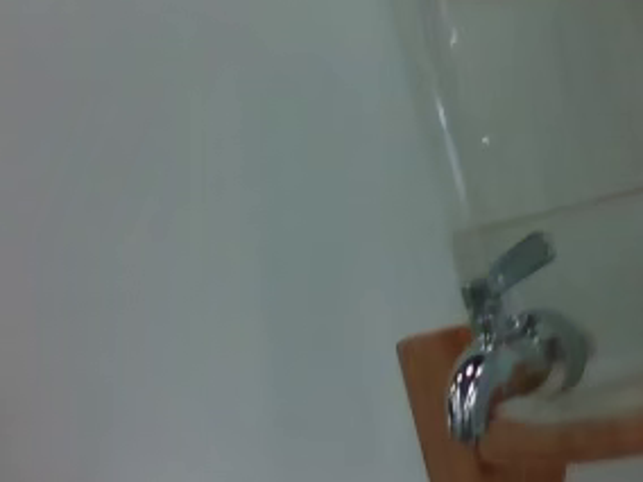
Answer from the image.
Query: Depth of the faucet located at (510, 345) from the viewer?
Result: 48.5 cm
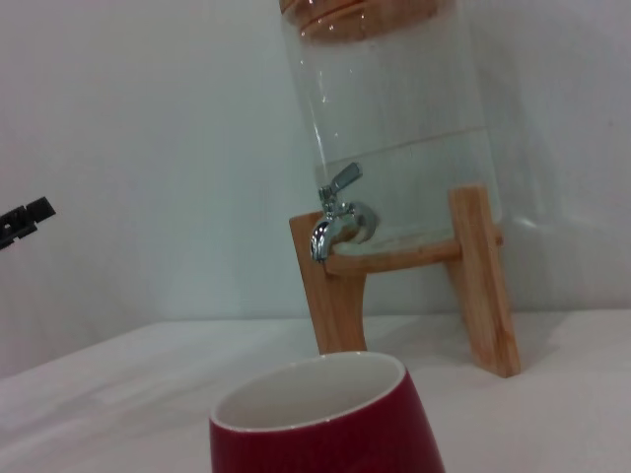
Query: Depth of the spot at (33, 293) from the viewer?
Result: 123.8 cm
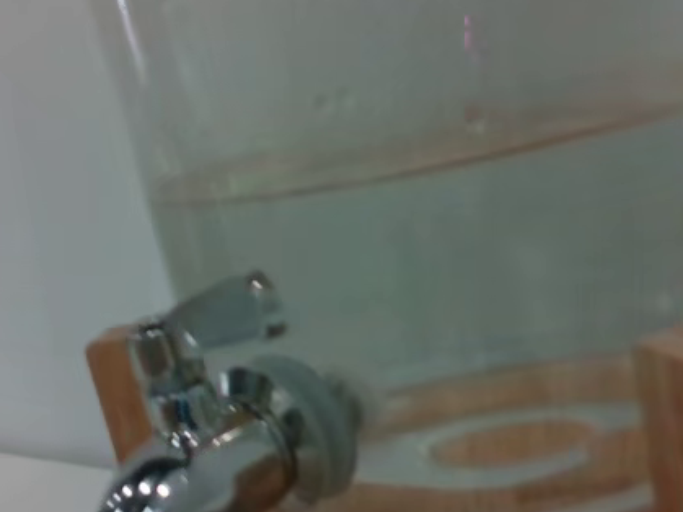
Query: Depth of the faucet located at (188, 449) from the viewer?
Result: 19.0 cm
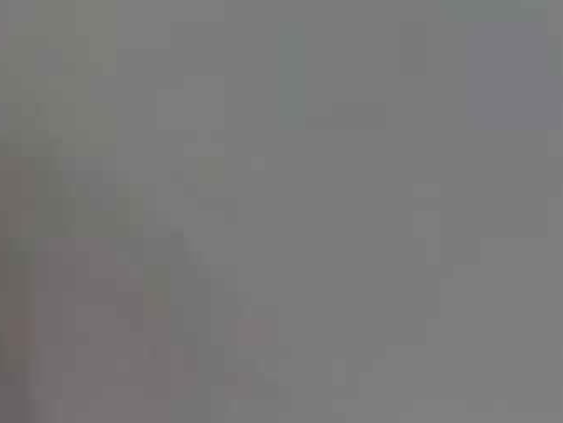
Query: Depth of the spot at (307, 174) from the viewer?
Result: 36.3 cm
